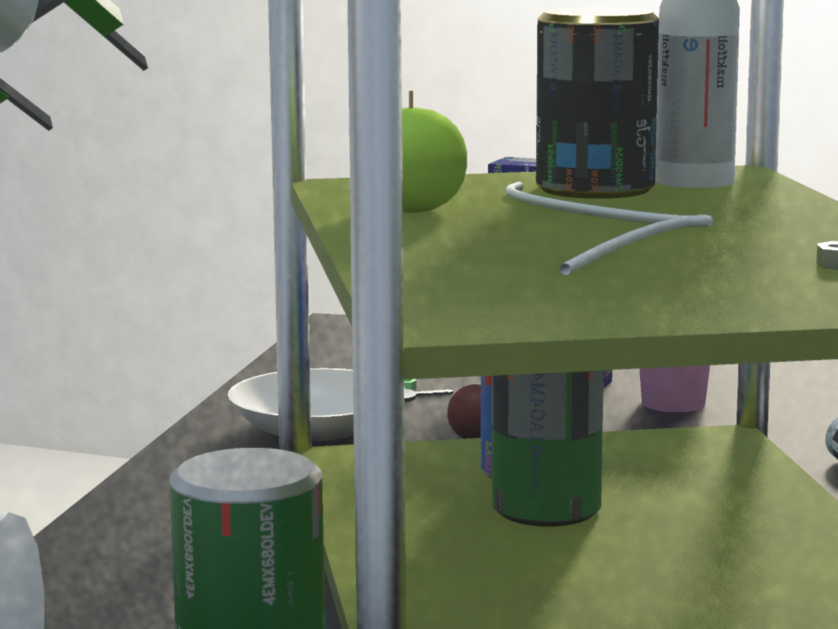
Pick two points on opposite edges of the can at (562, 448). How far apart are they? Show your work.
Physical span ≈ 6.5 cm
Edge pixels: (492, 448), (601, 448)
Apparent span = 601 - 492 = 109 px
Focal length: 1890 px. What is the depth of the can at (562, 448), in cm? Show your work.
Distance = focal length · physical span / apparent span = 1890 · 6.5 / 109 = 112.7 cm
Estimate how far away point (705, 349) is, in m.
0.822
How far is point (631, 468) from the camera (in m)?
1.217
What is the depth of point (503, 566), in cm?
105.1
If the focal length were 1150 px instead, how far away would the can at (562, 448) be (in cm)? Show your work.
Distance = focal length · physical span / apparent span = 1150 · 6.5 / 109 = 68.6 cm
